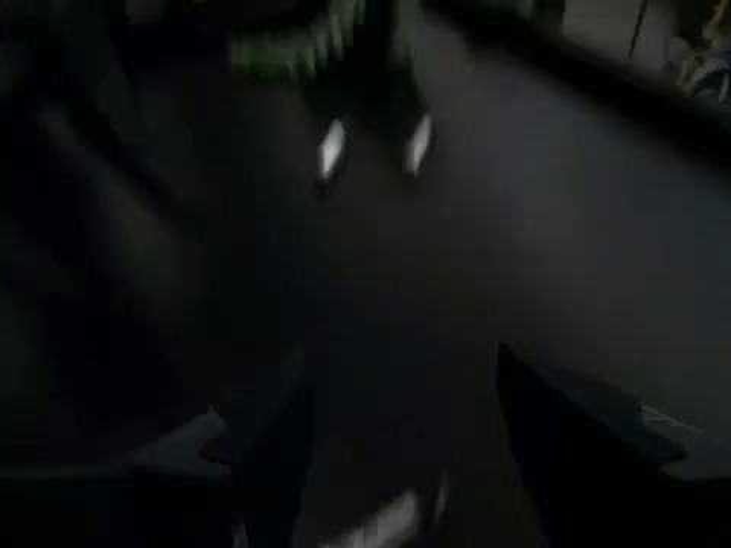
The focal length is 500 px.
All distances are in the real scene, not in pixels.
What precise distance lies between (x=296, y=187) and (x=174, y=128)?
0.099 m

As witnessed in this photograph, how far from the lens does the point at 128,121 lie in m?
0.161

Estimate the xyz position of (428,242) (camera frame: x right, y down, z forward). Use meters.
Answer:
(0.029, -0.014, 0.228)

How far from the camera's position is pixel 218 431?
66 mm

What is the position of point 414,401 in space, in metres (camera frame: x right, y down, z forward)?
(0.017, 0.044, 0.173)

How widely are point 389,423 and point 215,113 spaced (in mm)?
230

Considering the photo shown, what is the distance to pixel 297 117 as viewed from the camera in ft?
0.993

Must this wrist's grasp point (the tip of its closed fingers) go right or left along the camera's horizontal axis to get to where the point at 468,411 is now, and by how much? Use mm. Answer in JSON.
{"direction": "right", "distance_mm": 26}

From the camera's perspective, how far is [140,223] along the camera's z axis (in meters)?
0.239

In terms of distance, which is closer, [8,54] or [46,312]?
[8,54]

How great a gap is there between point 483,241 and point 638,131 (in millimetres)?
138

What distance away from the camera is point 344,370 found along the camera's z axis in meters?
0.182

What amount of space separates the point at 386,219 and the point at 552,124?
0.431 feet

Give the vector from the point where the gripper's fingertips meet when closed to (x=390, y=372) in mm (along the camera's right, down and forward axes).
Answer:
(0, 17, 72)

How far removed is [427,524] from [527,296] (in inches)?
3.96

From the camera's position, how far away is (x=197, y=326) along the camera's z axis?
0.643ft

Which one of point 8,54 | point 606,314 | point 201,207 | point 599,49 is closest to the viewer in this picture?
point 8,54

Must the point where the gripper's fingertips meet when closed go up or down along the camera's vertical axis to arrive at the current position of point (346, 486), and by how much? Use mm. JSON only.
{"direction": "down", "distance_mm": 47}

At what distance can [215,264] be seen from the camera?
0.220 metres

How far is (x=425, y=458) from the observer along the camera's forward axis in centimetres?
15.9

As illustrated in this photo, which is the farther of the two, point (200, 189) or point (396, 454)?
point (200, 189)

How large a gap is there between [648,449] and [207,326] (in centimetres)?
16.6

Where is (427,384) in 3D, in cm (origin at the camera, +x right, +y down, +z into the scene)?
(2.2, 3.9, 17.8)

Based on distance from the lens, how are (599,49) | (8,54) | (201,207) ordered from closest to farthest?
(8,54), (201,207), (599,49)

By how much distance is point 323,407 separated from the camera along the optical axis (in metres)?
0.172

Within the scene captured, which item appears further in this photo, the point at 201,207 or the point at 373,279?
the point at 201,207

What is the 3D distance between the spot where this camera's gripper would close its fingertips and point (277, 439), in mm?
44
